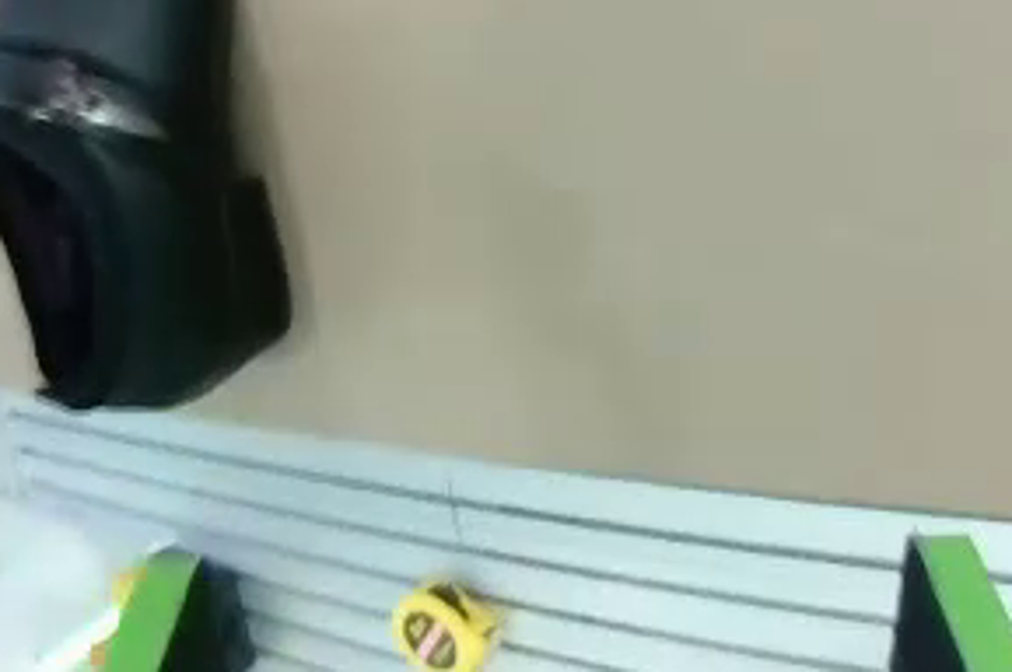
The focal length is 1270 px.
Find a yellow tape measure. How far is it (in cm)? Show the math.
Position in the image: (442, 624)
Opposite edges: (409, 595), (479, 664)
Size in pixels = sqrt((479 - 409)**2 + (664 - 595)**2) = 98 px
Physical size ~ 5.6 cm
Depth = focal length * physical size / size in pixels = 1270 * 5.6 / 98 = 72.6 cm
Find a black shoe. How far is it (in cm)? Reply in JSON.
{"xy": [92, 138], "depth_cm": 43.1}
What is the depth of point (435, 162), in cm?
43.9
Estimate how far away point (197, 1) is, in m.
0.457
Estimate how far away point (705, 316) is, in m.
0.395
